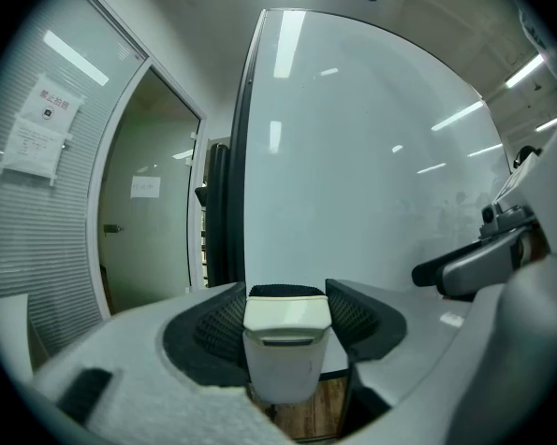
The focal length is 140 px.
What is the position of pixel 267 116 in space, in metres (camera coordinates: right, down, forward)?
(-0.015, -0.133, 0.151)

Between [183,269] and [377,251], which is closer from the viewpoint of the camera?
[377,251]

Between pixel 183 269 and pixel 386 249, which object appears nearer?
pixel 386 249

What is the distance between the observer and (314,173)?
5.95 inches

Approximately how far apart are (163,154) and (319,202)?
1522 millimetres

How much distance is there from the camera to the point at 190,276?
1345 millimetres

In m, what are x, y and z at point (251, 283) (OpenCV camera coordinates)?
(-0.030, 0.068, 0.149)

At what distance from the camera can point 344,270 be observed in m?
0.151

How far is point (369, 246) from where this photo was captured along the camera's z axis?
15.1cm

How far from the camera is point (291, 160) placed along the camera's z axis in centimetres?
15.1

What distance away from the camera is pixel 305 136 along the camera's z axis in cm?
15.1

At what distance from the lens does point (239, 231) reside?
148mm

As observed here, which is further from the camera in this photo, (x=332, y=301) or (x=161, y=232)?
(x=161, y=232)

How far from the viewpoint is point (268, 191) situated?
15.1 cm

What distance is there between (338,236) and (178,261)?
159.6 cm

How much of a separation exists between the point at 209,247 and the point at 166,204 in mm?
1412

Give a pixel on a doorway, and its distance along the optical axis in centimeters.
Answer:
[152,230], 101.4 centimeters

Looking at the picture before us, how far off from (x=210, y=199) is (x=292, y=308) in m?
0.125

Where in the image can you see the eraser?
[285,351]
